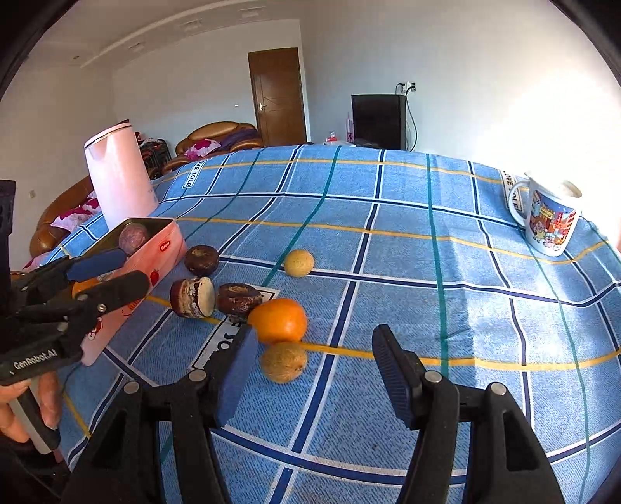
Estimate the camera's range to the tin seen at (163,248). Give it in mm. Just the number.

234

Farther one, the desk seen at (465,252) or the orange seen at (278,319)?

desk

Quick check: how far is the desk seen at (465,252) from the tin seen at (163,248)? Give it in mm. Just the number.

339

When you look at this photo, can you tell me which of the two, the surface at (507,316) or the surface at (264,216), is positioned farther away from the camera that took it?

surface at (264,216)

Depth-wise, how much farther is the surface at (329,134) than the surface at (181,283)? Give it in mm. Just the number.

2899

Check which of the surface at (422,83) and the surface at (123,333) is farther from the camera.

surface at (422,83)

